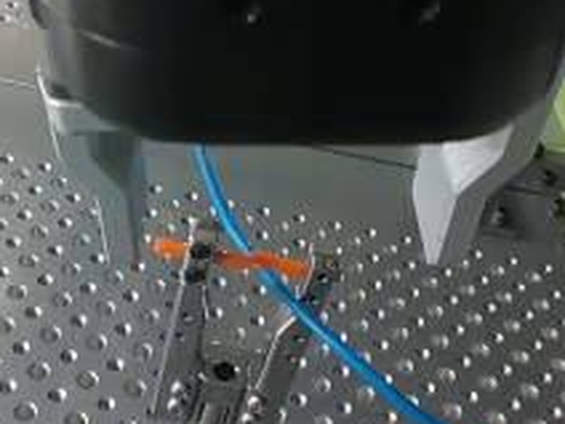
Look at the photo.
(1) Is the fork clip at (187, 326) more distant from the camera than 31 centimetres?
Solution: no
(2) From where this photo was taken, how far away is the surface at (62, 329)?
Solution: about 34.5 centimetres
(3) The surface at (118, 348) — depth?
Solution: about 34.6 centimetres
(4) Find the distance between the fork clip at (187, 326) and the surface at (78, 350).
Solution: about 17.3 centimetres
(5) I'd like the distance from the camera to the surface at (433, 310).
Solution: about 41.6 centimetres
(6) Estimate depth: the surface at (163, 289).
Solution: about 38.1 centimetres
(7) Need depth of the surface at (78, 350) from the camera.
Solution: about 34.0 centimetres
